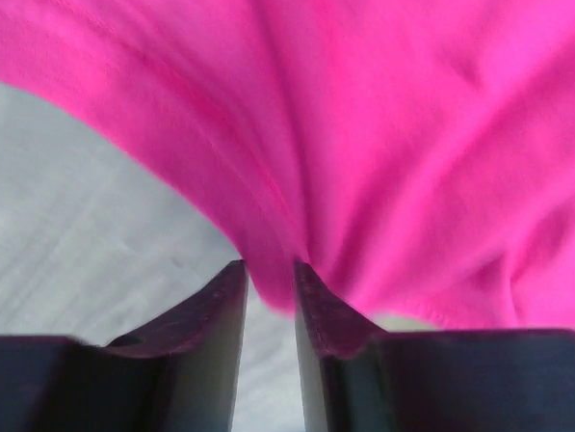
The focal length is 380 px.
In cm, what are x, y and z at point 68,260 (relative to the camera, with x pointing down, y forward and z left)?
(2.0, 16.4, 9.7)

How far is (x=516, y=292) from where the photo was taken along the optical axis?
16.2 centimetres

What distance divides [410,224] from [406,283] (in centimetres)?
3.1

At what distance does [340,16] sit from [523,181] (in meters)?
0.085

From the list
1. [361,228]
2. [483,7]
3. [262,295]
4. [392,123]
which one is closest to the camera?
[483,7]

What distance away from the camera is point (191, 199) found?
5.51 inches

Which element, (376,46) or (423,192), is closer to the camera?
(376,46)

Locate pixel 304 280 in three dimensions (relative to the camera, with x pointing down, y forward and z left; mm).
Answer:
(21, 125, -6)

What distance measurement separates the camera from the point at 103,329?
0.198 m

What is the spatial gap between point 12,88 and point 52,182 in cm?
3.5

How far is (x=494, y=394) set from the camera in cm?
3.1

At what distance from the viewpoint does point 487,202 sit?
0.137 m

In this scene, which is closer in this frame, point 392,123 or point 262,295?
point 392,123

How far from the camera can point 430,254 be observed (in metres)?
0.152

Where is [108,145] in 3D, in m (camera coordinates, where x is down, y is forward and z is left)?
(-0.024, 0.127, 0.061)

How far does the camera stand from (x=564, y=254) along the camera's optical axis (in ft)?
0.490

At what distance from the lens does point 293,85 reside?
0.116 metres

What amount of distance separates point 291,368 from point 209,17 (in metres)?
0.187

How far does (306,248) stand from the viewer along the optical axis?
154mm

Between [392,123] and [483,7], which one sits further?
[392,123]

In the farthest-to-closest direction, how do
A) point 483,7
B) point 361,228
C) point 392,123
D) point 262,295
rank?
point 262,295
point 361,228
point 392,123
point 483,7

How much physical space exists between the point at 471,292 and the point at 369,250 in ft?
0.179

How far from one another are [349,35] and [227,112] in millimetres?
44
